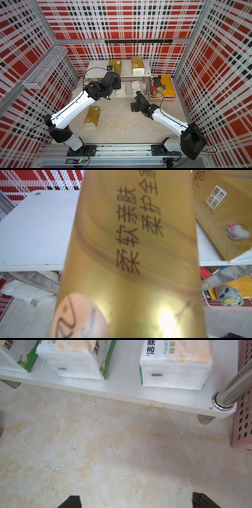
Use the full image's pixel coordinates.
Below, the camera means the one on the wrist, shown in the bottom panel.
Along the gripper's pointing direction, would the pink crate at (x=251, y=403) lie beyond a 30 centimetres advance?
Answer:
no
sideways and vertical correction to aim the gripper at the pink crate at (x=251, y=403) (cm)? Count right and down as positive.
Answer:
(18.6, -4.2)
